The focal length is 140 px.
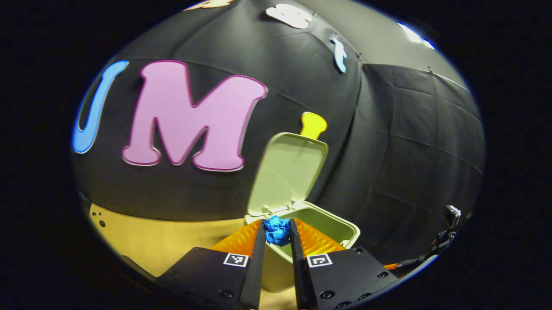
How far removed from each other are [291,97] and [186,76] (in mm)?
325

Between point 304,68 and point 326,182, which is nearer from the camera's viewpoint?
point 304,68

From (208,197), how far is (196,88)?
1.238 feet

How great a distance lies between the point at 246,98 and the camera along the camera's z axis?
0.336 metres

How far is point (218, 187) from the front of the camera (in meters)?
0.413

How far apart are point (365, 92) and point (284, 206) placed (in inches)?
35.18

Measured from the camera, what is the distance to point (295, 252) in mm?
73

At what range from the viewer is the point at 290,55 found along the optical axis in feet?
1.093

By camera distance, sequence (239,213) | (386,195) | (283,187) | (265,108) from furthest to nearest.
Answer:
(386,195) → (239,213) → (265,108) → (283,187)

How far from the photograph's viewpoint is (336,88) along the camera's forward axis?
521mm

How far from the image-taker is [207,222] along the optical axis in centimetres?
48.7

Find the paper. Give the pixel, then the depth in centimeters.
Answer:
[277, 230], 11.9 centimeters

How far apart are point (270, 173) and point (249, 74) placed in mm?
310

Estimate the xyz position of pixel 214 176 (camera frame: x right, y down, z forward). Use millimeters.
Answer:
(-185, 59, 387)

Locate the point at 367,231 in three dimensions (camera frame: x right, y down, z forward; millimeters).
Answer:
(601, 537, 633)

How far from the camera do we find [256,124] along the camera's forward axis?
0.387 m

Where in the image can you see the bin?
(340, 228)

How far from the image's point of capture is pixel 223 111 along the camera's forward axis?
0.320 meters

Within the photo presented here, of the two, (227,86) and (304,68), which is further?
(304,68)
